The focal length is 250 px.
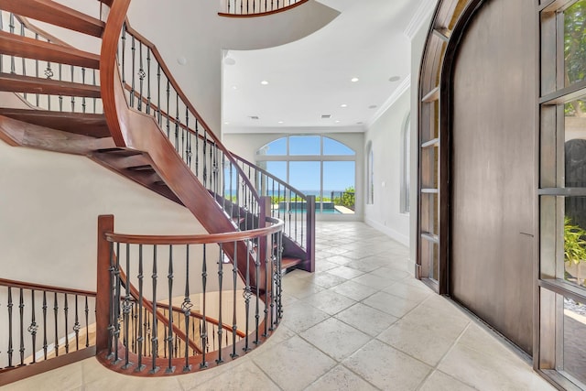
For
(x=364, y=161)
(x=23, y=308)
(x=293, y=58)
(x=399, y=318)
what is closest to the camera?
(x=399, y=318)

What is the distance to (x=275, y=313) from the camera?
2.32 meters

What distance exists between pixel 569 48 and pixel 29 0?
3156mm

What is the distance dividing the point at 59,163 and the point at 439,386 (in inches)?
171

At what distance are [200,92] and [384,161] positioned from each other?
4.84m

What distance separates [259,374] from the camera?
159cm

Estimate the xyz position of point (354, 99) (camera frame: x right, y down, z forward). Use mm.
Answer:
(1487, -2313, 5941)

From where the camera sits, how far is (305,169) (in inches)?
361

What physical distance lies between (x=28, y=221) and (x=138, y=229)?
1130mm

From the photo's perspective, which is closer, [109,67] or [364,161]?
[109,67]

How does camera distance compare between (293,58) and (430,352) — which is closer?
(430,352)

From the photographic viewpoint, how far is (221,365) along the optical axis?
1689 millimetres

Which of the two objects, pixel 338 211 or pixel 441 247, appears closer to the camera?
pixel 441 247

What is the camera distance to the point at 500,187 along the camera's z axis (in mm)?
2066

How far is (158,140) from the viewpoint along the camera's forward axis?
2.60 meters

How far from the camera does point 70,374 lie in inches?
63.9

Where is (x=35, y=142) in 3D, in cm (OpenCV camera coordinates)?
(-274, -56, 262)

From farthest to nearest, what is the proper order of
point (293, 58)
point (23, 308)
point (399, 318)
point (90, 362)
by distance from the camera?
point (293, 58) → point (23, 308) → point (399, 318) → point (90, 362)

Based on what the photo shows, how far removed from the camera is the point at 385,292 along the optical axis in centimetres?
282

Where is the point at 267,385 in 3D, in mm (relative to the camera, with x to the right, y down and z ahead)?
(-153, 1158, 1501)

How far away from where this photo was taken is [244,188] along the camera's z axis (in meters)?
3.94

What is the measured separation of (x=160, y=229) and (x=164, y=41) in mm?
3102

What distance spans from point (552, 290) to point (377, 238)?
445cm
